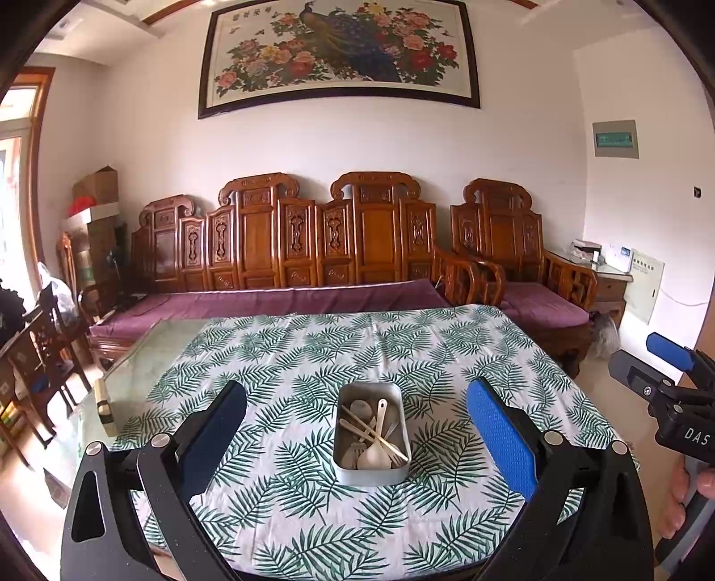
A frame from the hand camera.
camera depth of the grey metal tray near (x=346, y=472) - 0.4 meters
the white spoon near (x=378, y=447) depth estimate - 0.4 meters
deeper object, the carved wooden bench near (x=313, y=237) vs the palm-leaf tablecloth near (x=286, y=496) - The carved wooden bench
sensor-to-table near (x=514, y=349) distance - 0.7 meters
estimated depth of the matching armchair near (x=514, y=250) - 1.6 meters
